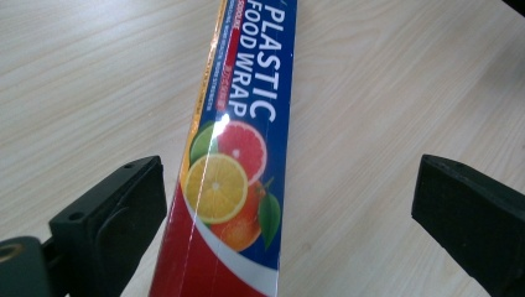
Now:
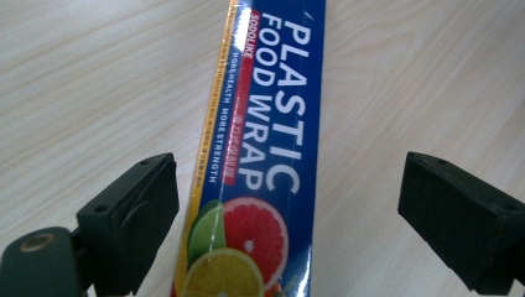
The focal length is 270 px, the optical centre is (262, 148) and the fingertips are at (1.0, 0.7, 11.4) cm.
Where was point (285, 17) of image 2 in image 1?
[264, 2]
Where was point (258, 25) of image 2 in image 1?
[243, 7]
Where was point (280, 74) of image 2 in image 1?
[261, 41]
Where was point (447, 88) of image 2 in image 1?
[411, 70]
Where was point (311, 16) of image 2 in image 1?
[285, 3]
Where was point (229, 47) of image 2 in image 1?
[222, 22]
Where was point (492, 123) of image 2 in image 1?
[451, 98]
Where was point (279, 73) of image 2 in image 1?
[260, 40]
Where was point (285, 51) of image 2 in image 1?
[265, 25]
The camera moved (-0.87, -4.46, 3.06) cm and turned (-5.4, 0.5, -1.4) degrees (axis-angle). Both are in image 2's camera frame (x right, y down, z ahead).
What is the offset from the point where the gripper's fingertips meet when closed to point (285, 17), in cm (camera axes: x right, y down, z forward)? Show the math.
Same point in image 1: (264, 2)
Lens distortion: small
Corrected for the turn = (264, 2) rotated by (5.4, -0.5, 1.4) degrees = (266, -33)
Parallax in y = -33 - 17 = -50 px
Pixels from centre = -33 - 148 = -181 px
Depth = (focal length * move down - pixels from centre * move ahead) / parallax = (270 * (-4.46) - (-181) * 3.06) / (-50) = (-1204.2 - (-553.86)) / (-50) = -650.34 / (-50) = 13.0 cm
Right of the camera = (x - centre x) * depth / focal length = (285 - 262) * 13.0 / 270 = 1.1 cm
Down from the camera = (y - centre y) * depth / focal length = (17 - 148) * 13.0 / 270 = -6.3 cm
From the fingertips = (right, down, depth) - fingertips = (1.1, -6.3, 13.0) - (1.0, 0.7, 11.4) = (0.1, -7.0, 1.6) cm
Between the fingers? no
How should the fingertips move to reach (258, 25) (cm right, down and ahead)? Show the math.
Same point in image 1: (243, 7)
Lens distortion: small
Corrected for the turn = (243, 7) rotated by (5.4, -0.5, 1.4) degrees = (243, -28)
Parallax in y = -28 - 25 = -53 px
Pixels from centre = -28 - 148 = -176 px
Depth = (focal length * move down - pixels from centre * move ahead) / parallax = (270 * (-4.46) - (-176) * 3.06) / (-53) = (-1204.2 - (-538.56)) / (-53) = -665.64 / (-53) = 12.6 cm
Right of the camera = (x - centre x) * depth / focal length = (258 - 262) * 12.6 / 270 = -0.2 cm
Down from the camera = (y - centre y) * depth / focal length = (25 - 148) * 12.6 / 270 = -5.7 cm
From the fingertips = (right, down, depth) - fingertips = (-0.2, -5.7, 12.6) - (1.0, 0.7, 11.4) = (-1.2, -6.4, 1.2) cm
Between the fingers? no
